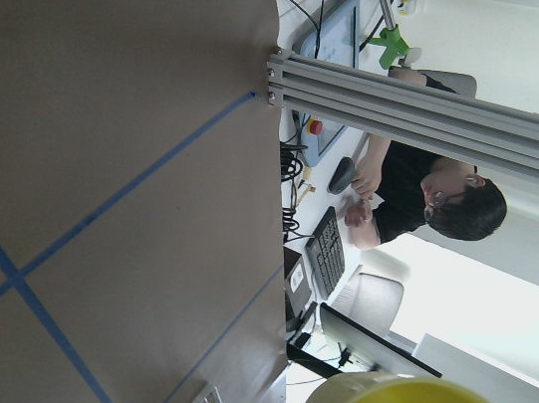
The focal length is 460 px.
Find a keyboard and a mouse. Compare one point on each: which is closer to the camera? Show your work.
Keyboard: pixel (325, 252), depth ≈ 137.7 cm
Mouse: pixel (345, 171), depth ≈ 122.4 cm
Compare the depths: 122.4 < 137.7
Closer: mouse
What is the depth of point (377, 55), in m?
1.153
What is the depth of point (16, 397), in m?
0.444
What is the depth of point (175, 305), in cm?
62.4
